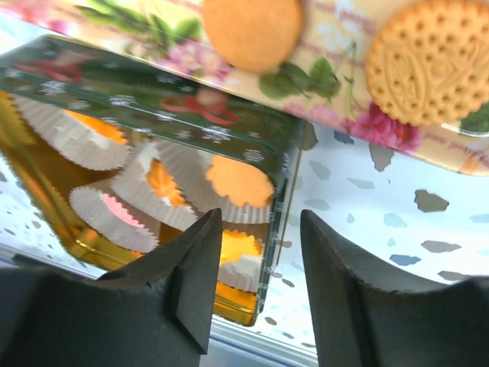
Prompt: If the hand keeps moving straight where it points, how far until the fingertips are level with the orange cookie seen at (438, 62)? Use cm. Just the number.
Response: 2.3

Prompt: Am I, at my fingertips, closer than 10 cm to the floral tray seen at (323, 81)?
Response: Yep

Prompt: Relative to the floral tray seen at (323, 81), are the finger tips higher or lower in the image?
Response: Lower

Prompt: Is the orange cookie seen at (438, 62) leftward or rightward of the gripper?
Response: right

